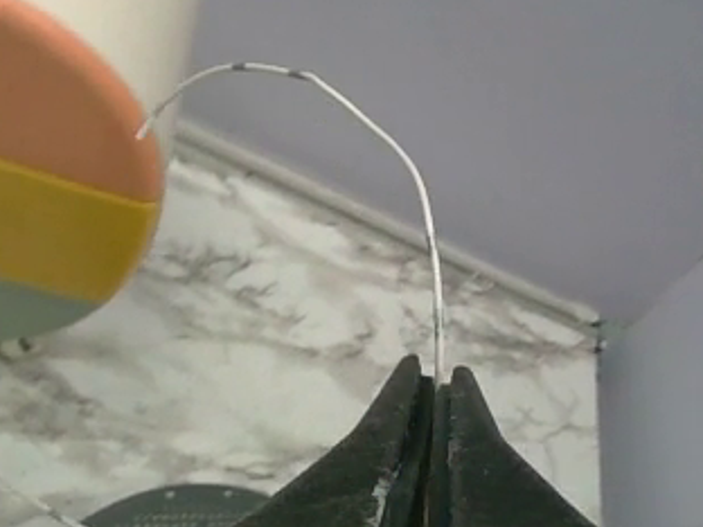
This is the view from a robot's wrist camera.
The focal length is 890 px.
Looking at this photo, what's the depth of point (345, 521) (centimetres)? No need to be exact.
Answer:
8 centimetres.
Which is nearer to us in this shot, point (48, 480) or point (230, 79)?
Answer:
Point (48, 480).
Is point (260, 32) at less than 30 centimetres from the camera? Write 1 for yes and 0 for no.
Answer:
0
